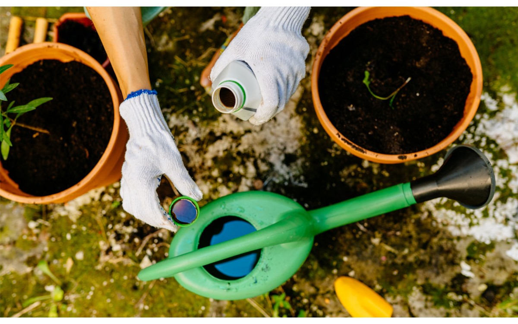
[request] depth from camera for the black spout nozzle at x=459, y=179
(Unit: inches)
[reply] 24.4 in, roughly.
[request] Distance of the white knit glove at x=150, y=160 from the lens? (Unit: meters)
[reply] Roughly 0.603 m from the viewpoint.
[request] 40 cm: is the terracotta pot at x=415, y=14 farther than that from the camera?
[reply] Yep.
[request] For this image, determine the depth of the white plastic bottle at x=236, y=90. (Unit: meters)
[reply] Its depth is about 0.515 m.
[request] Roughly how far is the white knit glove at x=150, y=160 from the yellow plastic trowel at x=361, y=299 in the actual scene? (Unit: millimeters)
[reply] About 436 mm, straight-line.
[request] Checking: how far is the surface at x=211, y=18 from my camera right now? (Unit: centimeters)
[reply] Somewhere near 83.7 cm.
